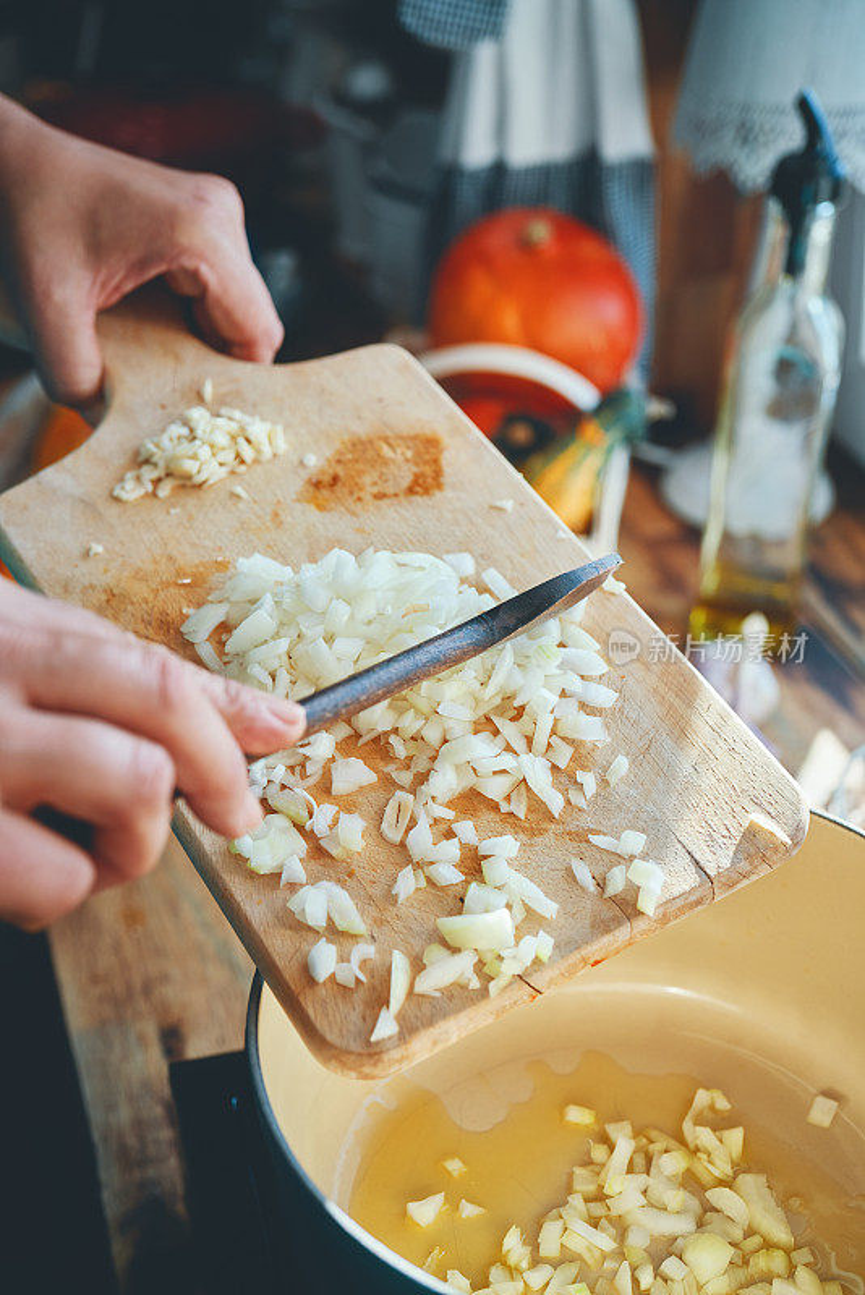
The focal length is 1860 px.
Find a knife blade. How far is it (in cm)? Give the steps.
Location: (455, 645)
Edges: (306, 719), (621, 560)
Apparent size = √((621 − 306)² + (719 − 560)²) = 353 px
Actual size ≈ 12.1 cm
Depth = focal length × actual size ÷ apparent size = 1860 × 12.1 ÷ 353 = 63.8 cm
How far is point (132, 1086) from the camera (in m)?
0.728
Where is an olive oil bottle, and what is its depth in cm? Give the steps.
Location: (773, 402)
Edges: (739, 630), (812, 96)
Apparent size = √((812 − 739)² + (630 − 96)²) = 539 px
Actual size ≈ 28.7 cm
Depth = focal length × actual size ÷ apparent size = 1860 × 28.7 ÷ 539 = 99.0 cm
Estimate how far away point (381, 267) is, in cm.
134.3
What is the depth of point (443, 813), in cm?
65.3
